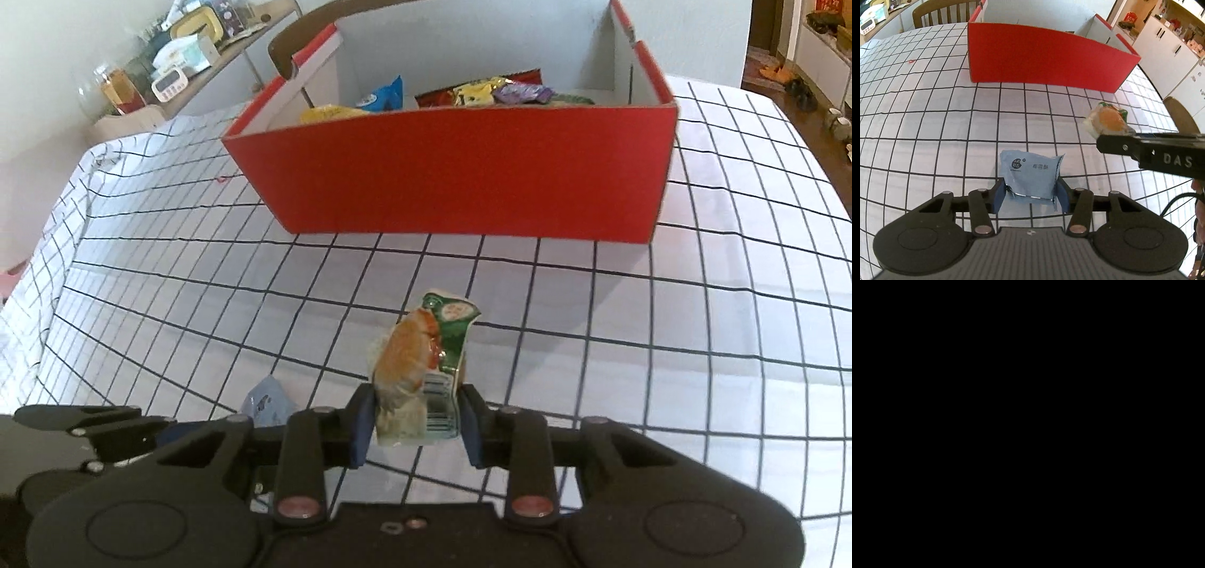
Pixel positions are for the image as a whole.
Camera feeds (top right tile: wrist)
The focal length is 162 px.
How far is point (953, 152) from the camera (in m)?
0.185
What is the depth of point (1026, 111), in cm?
23.3
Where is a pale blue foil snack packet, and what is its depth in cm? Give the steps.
Location: (1030, 174)
Opposite edges: (1026, 202), (1032, 153)
Size in the image = sqrt((1032 - 1026)^2 + (202 - 153)^2) = 49 px
True size ≈ 5.0 cm
Depth = focal length * true size / size in the image = 162 * 5.0 / 49 = 16.5 cm
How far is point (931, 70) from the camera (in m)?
0.239
